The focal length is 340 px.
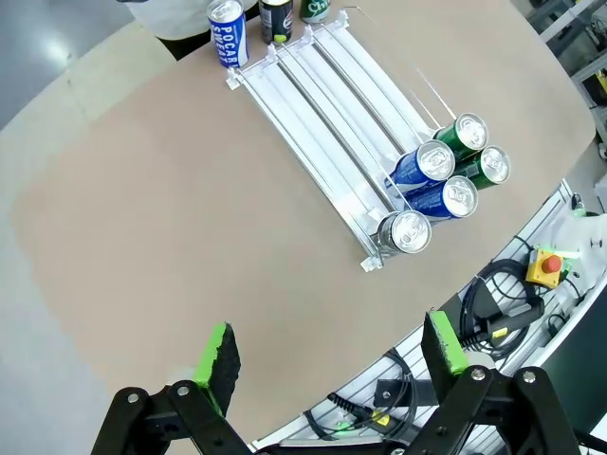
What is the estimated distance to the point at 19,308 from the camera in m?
0.453

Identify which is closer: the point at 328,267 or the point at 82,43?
the point at 328,267

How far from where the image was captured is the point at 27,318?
459 millimetres

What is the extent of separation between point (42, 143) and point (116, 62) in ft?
1.893

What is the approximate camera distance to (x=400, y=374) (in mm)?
667

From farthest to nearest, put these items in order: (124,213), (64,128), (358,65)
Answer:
(64,128), (358,65), (124,213)

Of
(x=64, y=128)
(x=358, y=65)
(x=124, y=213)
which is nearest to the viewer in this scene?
(x=124, y=213)

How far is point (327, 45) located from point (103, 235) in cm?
49.6

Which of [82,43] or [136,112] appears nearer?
[136,112]

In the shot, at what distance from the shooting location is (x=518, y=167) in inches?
22.11

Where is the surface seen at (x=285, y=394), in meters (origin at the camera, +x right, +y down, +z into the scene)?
(-0.038, 0.240, 0.506)

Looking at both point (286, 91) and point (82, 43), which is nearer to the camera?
point (286, 91)

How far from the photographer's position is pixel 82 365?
47.2 centimetres

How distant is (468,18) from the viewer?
0.571 metres

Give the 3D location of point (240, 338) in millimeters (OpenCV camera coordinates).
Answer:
(-106, 146, 503)

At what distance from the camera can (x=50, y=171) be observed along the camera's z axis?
0.478 metres

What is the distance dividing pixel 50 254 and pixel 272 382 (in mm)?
438

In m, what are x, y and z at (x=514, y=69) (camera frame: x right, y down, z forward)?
(0.439, -0.373, 0.575)

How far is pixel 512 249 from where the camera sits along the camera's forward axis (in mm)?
714

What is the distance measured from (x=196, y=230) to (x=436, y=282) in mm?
392

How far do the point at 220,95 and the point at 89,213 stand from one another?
293mm

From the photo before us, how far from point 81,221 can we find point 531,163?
0.832 metres

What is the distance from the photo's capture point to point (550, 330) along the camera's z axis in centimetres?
70.2
